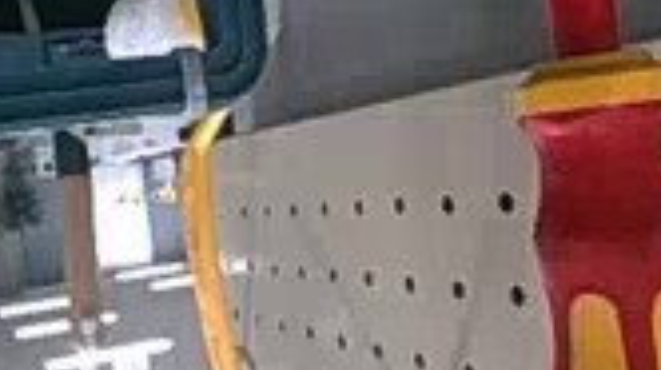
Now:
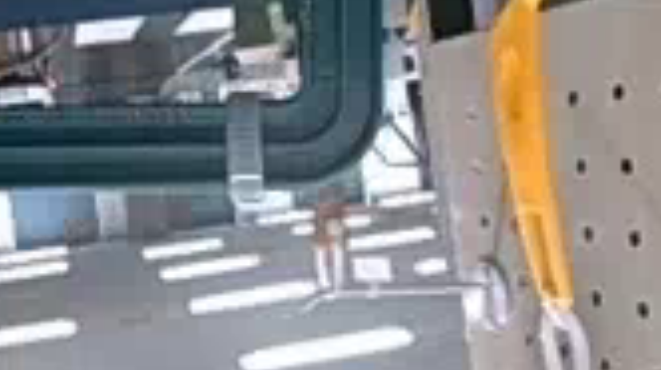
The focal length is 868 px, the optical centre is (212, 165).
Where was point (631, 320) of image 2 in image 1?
out of view
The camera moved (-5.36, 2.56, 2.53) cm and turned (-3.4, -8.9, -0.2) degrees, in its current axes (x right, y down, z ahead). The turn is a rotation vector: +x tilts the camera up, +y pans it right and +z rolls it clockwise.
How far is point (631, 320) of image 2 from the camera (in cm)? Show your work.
Match in image 1: out of view, so can't triangulate
Depth by eye ≈ 34.7 cm
